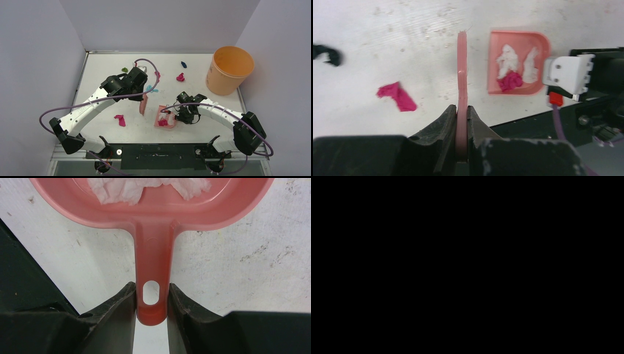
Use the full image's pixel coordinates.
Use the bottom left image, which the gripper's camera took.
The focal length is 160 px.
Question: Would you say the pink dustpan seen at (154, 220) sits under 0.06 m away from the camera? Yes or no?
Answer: No.

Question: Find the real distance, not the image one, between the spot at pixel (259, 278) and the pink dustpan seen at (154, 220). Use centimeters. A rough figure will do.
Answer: Best guess: 16 cm.

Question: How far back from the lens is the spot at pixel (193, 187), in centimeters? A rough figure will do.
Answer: The spot at pixel (193, 187) sits about 11 cm away.

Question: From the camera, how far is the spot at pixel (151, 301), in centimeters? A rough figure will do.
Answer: Its depth is about 22 cm.

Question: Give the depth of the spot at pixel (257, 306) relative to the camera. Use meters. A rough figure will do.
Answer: Roughly 0.23 m from the viewpoint.

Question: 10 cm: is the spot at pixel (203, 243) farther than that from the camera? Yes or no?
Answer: Yes.

